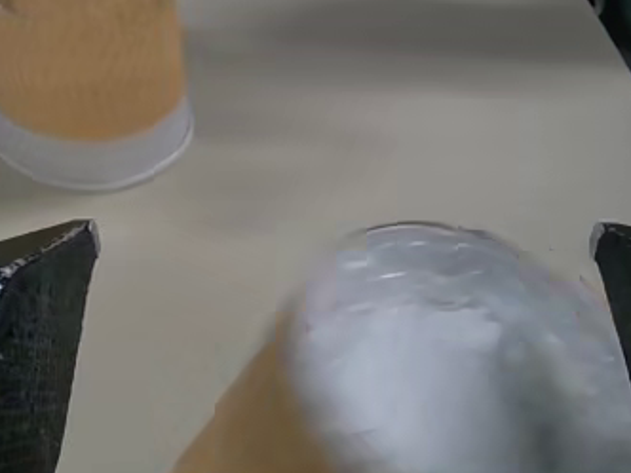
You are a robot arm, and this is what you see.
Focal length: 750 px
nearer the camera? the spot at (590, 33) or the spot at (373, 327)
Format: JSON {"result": "spot at (373, 327)"}
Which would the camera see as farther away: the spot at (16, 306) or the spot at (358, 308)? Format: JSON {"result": "spot at (358, 308)"}
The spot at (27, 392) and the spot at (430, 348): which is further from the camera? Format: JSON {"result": "spot at (430, 348)"}
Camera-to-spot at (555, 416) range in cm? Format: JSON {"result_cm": 9.8}
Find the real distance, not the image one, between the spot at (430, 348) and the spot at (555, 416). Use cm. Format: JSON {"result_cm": 1.7}
